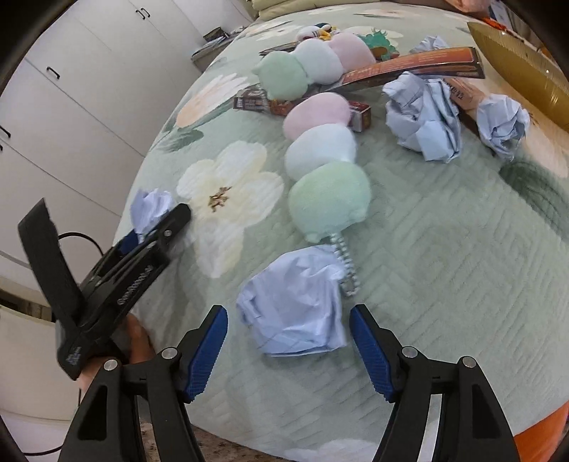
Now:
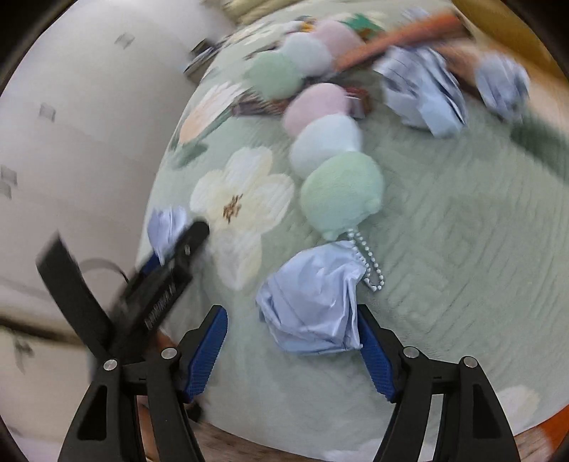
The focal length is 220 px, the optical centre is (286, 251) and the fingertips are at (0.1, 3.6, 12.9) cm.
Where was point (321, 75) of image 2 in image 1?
[329, 84]
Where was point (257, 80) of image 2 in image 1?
[264, 78]
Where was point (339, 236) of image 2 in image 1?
[322, 240]
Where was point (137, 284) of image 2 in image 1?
[112, 262]
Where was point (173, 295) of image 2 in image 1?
[149, 277]
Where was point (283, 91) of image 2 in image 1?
[289, 93]
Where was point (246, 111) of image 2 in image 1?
[247, 106]
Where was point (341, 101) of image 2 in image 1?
[343, 112]
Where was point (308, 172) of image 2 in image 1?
[301, 175]
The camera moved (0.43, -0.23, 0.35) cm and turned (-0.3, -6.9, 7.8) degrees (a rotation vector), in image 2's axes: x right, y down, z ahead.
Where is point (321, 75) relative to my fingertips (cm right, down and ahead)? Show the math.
In image 1: (329, 84)
Lens distortion: too large to triangulate
Depth by eye ≈ 13.5 cm
Right of the camera ≈ 2.8 cm
Down from the camera ≈ -14.5 cm
From the fingertips = (right, down, depth) - fingertips = (2.8, -14.5, 13.5) - (0.1, 3.6, 12.9) = (2.7, -18.1, 0.6) cm
Would closing now pinch that exact spot? no
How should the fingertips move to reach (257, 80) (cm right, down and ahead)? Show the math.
In image 1: (264, 78)
Lens distortion: too large to triangulate
Depth by eye ≈ 13.6 cm
Right of the camera ≈ -2.4 cm
Down from the camera ≈ -13.7 cm
From the fingertips = (right, down, depth) - fingertips = (-2.4, -13.7, 13.6) - (0.1, 3.6, 12.9) = (-2.5, -17.3, 0.7) cm
Would closing now pinch that exact spot? no
